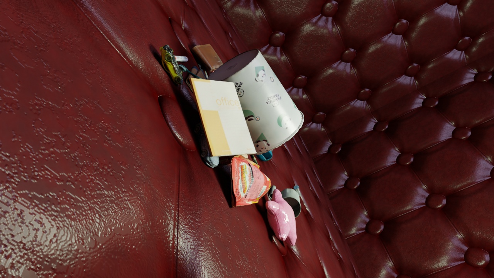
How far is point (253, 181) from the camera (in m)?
0.898
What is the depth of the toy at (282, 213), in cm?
108.1
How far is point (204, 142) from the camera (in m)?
0.839
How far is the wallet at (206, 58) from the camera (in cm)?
124.7
